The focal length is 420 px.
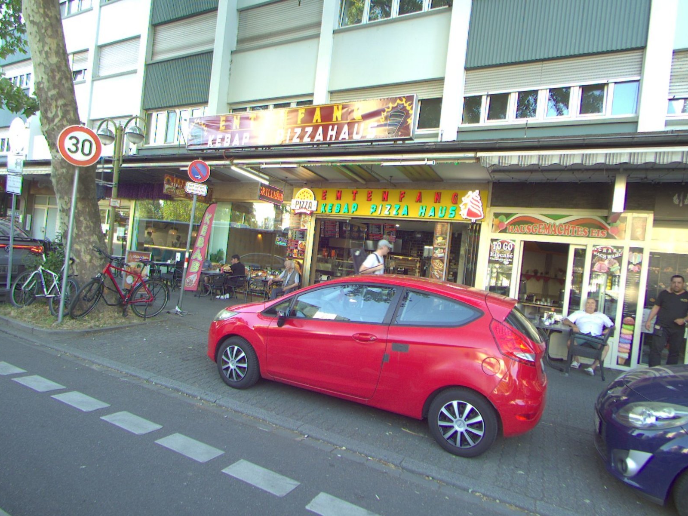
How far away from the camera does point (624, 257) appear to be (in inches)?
323

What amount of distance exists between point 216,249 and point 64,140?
23.4 feet

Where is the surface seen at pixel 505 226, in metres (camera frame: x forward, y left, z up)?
(9.15, -3.38, 0.62)

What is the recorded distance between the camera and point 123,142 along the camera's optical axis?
9969 millimetres

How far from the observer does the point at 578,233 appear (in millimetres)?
8570

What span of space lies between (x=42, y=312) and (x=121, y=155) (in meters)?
4.62

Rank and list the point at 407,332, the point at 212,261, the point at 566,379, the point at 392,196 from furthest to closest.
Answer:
the point at 212,261, the point at 392,196, the point at 566,379, the point at 407,332

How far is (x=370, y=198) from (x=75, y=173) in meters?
6.36

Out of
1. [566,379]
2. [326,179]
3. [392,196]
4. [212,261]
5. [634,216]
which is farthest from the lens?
[212,261]

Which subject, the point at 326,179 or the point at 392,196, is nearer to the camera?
the point at 392,196

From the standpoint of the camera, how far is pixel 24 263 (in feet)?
23.8

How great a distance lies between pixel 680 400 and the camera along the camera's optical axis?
3.17 metres

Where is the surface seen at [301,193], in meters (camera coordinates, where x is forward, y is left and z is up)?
(11.38, 1.16, 1.67)

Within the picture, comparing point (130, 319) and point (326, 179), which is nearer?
point (130, 319)

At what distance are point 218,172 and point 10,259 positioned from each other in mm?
5337

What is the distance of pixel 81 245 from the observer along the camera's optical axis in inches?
272

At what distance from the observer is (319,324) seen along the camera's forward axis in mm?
4364

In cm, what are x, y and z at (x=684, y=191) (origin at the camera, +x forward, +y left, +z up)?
(788, -598, 113)

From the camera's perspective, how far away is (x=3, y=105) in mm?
6804

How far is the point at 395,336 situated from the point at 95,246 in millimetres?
5643

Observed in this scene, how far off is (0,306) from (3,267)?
4.04 ft

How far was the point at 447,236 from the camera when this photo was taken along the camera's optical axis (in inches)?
386

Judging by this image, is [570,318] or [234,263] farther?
[234,263]
